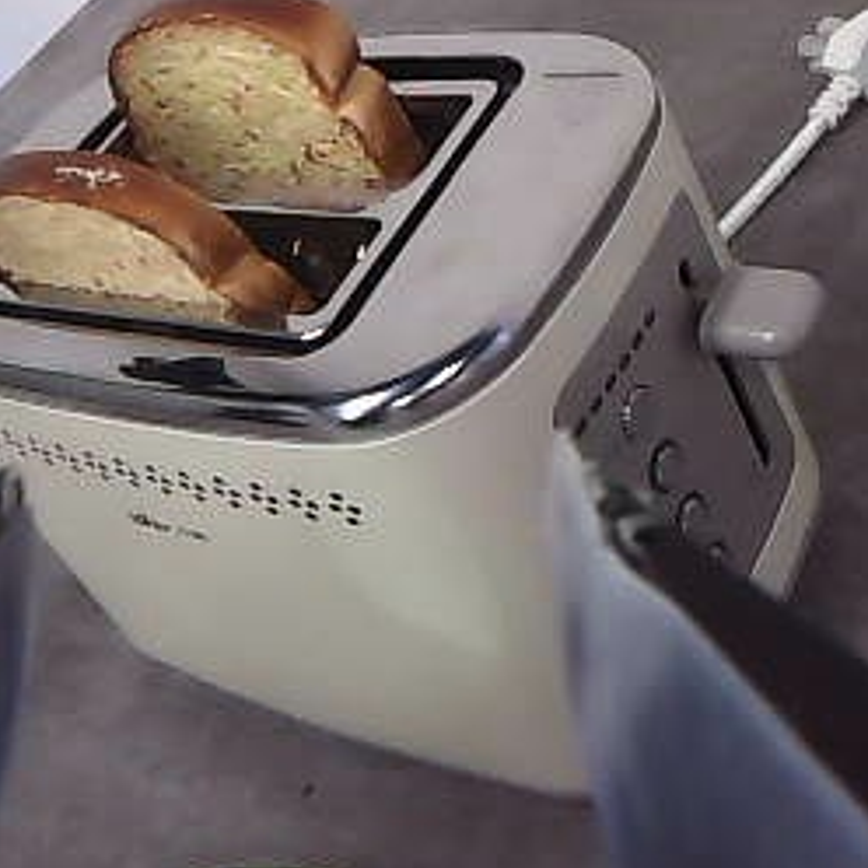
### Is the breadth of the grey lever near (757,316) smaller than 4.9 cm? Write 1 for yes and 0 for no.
1

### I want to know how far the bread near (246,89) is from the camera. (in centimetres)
About 47.5 cm

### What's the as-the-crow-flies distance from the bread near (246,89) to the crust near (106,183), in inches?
About 2.7 in

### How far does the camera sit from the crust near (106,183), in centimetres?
About 42.3 cm

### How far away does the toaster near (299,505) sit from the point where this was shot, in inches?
About 15.9 in

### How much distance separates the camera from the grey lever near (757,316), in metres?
About 0.414 m

